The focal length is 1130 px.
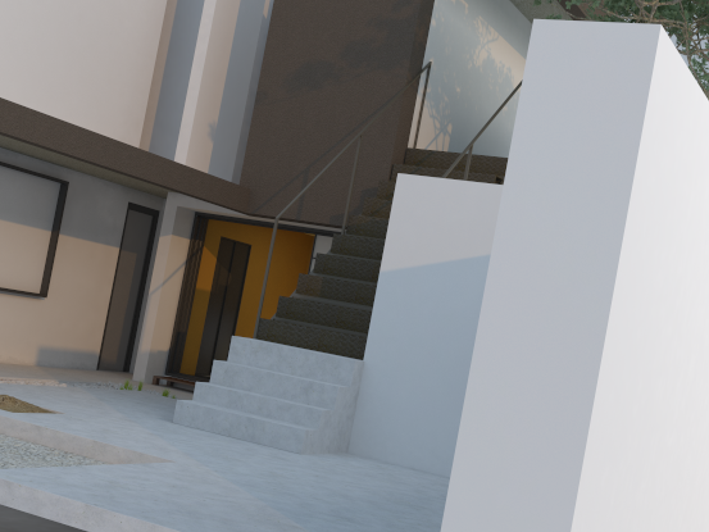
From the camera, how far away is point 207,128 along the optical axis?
1324 centimetres

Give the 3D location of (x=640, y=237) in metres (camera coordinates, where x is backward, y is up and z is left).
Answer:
(-4.27, 0.11, -1.08)

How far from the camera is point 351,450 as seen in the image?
348 inches

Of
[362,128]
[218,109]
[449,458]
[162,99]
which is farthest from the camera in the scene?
[162,99]

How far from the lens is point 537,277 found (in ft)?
13.7

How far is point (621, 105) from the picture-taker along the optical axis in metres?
4.12

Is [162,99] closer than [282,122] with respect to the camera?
No

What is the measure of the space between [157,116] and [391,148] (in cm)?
405

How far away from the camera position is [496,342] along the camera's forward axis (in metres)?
4.21

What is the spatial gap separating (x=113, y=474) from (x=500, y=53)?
29.9 ft

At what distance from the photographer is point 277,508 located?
5.72 m

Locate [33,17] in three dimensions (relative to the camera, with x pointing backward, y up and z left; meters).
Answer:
(-11.74, 2.55, 3.28)

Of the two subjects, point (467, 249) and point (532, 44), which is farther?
point (467, 249)

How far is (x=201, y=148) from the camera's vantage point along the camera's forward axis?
1320 centimetres

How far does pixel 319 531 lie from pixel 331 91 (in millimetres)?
7248

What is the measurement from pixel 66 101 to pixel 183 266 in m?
2.28

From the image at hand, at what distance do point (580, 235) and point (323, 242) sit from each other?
8.52 m

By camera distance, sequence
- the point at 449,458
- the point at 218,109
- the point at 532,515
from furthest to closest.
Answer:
the point at 218,109, the point at 449,458, the point at 532,515

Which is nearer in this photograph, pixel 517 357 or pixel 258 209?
pixel 517 357

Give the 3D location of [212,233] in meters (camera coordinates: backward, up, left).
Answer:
(-13.62, 0.38, 1.70)

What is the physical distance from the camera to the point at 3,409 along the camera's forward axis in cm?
780

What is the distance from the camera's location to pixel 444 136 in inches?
492

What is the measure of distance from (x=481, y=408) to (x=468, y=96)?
9127 mm
